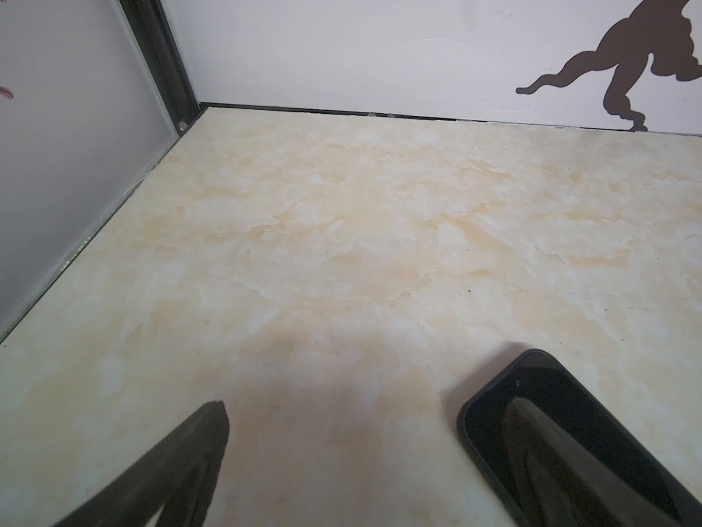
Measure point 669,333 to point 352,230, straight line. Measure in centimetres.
about 23.2 centimetres
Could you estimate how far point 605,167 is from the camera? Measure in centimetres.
about 30.9 centimetres
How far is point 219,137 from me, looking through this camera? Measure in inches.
about 13.6 inches
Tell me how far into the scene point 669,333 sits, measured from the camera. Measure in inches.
about 7.5 inches
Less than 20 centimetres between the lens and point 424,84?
nope
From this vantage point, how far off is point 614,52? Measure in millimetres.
about 340 millimetres
